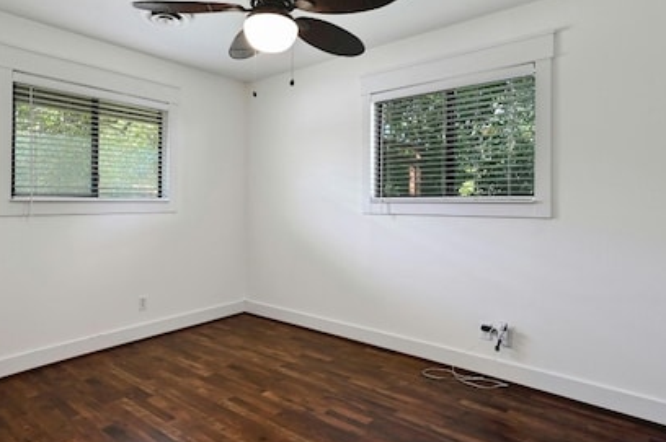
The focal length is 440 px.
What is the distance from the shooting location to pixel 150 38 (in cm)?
327

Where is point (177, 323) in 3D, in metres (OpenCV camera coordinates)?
(-1.47, 0.95, 4.01)

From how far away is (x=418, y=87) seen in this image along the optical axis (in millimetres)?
3411

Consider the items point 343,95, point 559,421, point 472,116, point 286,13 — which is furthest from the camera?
point 343,95

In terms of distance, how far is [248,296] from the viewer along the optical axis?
15.4 ft

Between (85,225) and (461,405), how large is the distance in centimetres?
295

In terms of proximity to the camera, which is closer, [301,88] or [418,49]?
[418,49]

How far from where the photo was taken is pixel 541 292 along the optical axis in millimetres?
2975

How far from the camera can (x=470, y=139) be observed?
10.5 feet

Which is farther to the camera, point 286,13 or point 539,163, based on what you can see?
point 539,163

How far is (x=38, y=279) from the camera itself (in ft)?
9.86

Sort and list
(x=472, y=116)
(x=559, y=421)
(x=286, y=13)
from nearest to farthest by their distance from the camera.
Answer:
(x=286, y=13), (x=559, y=421), (x=472, y=116)

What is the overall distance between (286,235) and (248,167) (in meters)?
0.91

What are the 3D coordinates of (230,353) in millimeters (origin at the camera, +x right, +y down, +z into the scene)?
(-825, 1043, 3475)

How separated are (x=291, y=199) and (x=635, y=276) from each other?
108 inches

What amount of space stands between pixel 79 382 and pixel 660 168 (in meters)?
3.76

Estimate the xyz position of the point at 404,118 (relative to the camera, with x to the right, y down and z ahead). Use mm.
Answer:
(558, -840, 3550)

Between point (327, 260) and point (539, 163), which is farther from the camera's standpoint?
point (327, 260)

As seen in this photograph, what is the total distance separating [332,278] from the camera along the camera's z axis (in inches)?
159

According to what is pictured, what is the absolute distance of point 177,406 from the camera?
2571 millimetres

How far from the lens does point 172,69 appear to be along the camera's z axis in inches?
152

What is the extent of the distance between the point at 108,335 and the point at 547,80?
3724 millimetres

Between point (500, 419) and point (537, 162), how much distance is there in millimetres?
1577
